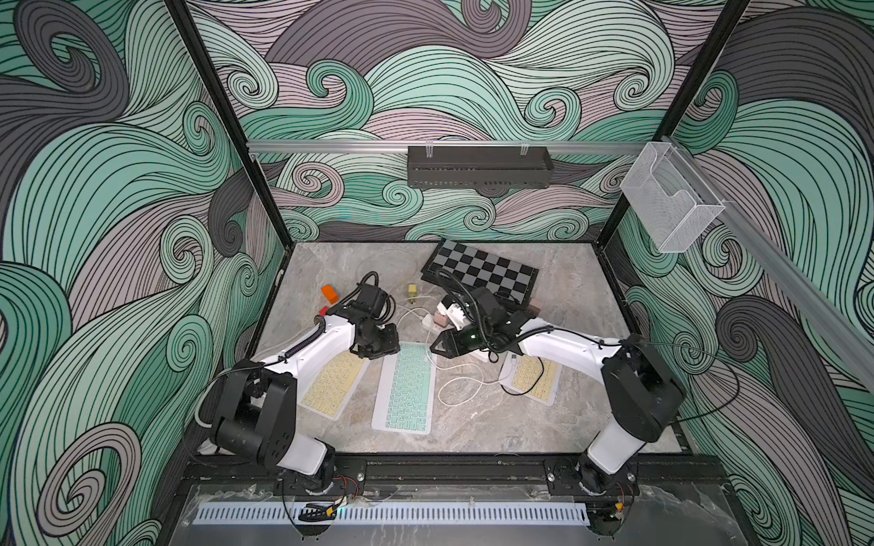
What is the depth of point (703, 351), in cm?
82.8
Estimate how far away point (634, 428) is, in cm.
48.0
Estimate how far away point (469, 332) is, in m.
0.761
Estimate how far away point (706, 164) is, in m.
0.815
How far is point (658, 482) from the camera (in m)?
0.745
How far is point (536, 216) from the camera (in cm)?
121.2
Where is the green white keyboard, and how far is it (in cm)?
(404, 403), 85.5 cm
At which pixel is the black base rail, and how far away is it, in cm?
(661, 472), 77.7 cm
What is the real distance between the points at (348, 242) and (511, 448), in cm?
86.1
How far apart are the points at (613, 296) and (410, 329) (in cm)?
67.9
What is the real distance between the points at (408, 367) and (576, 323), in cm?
53.5
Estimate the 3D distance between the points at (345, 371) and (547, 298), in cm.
66.6
